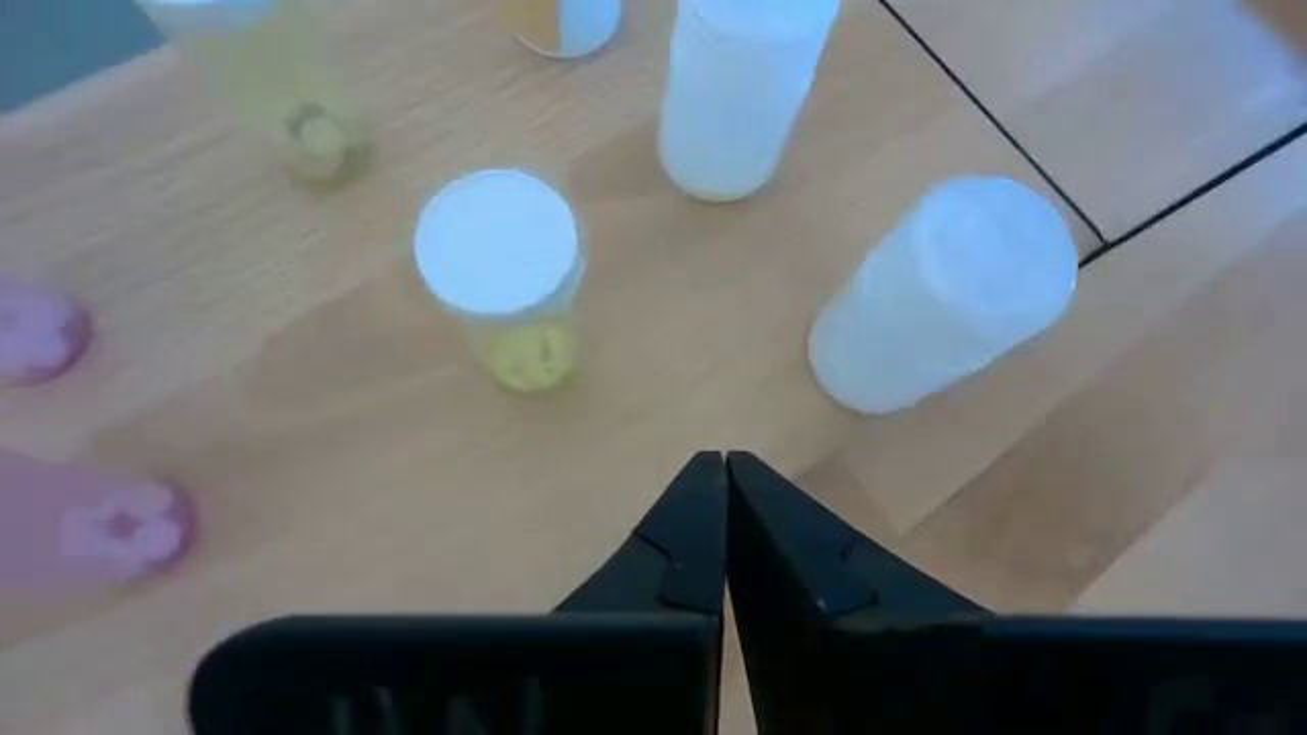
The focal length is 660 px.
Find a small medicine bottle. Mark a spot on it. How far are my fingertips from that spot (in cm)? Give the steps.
Where the fingertips would meet: pixel (720, 489), depth ≈ 11.0 cm
Small medicine bottle: pixel (497, 241), depth ≈ 10.8 cm
Forward = object depth − fingertip depth = 10.8 − 11.0 = -0.2 cm
Right of the fingertips ≈ -3.7 cm
Down from the fingertips ≈ -4.1 cm
Distance = √(forward² + right² + down²) = √((-0.2)² + (-3.7)² + (-4.1)²) = 5.5 cm
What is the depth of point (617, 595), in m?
0.061
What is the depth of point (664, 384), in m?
0.167
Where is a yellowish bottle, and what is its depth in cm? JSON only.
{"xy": [252, 41], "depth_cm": 13.0}
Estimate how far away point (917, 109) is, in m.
0.193
